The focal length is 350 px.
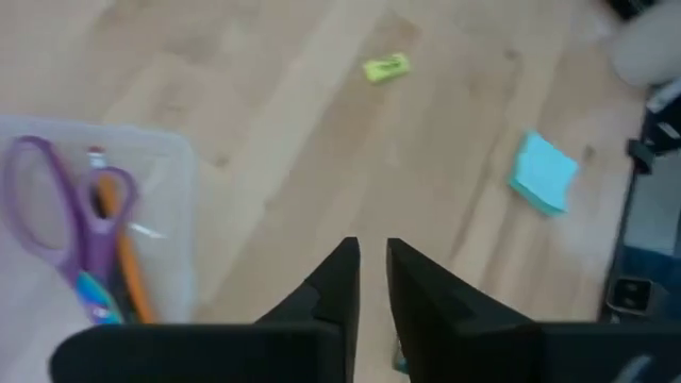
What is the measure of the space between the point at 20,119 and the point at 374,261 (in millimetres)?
291

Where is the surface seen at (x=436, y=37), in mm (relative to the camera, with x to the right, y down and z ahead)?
(106, -178, 389)

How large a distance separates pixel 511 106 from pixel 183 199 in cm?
37.9

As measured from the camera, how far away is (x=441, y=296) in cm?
6.8

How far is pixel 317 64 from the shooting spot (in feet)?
1.08

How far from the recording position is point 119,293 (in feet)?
0.77

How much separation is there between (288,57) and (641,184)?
52.6cm

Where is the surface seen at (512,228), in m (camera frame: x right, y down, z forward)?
(0.193, 0.038, 0.392)

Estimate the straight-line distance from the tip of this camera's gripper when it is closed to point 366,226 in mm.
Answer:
216

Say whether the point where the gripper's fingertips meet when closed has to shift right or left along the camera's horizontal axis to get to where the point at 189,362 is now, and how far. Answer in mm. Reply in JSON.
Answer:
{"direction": "left", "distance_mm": 26}

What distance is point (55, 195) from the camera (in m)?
0.24

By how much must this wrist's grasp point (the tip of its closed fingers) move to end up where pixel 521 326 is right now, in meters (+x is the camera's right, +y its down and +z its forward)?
(0.011, -0.003, -0.069)

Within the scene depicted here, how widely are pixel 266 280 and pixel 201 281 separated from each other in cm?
5.0

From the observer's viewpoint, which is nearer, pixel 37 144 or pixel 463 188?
pixel 37 144

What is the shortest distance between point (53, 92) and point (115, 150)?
5.8 centimetres

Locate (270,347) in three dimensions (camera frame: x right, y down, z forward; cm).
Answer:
(-0.8, 1.6, 3.6)

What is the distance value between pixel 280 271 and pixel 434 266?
22.4cm

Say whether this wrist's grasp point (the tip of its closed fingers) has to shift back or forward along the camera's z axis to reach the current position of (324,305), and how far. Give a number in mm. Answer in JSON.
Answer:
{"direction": "back", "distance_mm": 45}

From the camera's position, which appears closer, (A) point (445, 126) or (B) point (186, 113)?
(B) point (186, 113)

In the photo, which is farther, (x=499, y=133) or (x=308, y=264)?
(x=499, y=133)

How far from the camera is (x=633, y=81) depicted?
1.678ft

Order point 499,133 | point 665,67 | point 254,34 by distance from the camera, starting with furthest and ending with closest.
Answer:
point 665,67 → point 499,133 → point 254,34

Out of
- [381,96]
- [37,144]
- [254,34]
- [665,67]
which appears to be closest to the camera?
[37,144]

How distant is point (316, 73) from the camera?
0.33m

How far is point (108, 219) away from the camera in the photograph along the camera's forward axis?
0.23 metres

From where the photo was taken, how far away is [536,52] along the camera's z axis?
0.45 meters

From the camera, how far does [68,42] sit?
0.837 feet
